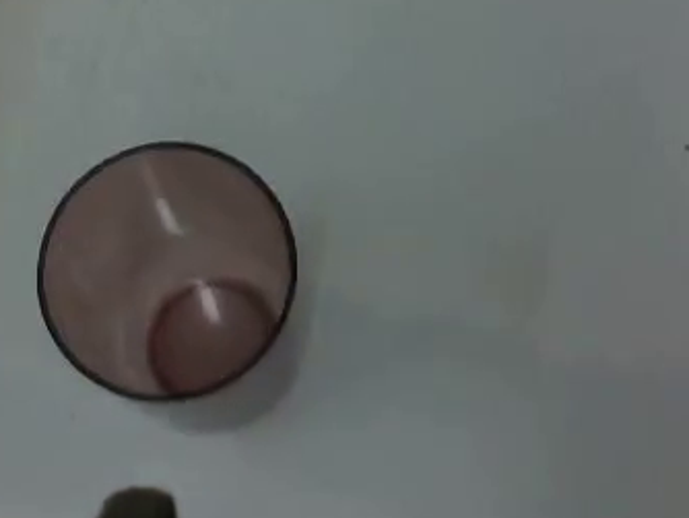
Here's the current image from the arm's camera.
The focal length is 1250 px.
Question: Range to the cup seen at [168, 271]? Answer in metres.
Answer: 0.414

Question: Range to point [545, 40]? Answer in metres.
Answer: 0.448

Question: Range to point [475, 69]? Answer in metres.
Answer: 0.446

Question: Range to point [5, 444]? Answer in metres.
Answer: 0.411

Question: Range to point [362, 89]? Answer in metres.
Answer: 0.445

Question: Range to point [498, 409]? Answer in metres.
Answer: 0.410

